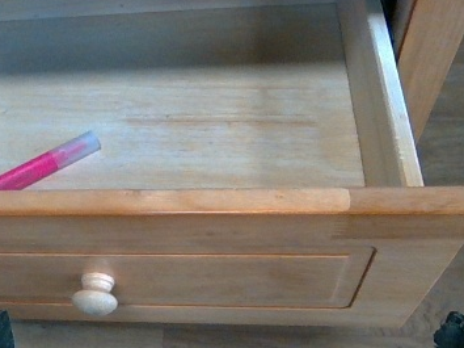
* **the pale cap at 79,149 forward offset from the jaw tips along the approach axis:** 0.292 m.
* **the open light-oak drawer at 148,202 left/right of gripper:** Left.
* **the pale cap at 79,149 sideways correction:** Left 0.081 m.
* **jaw tips to the open light-oak drawer at 148,202 forward along the gripper's axis:** 0.130 m.
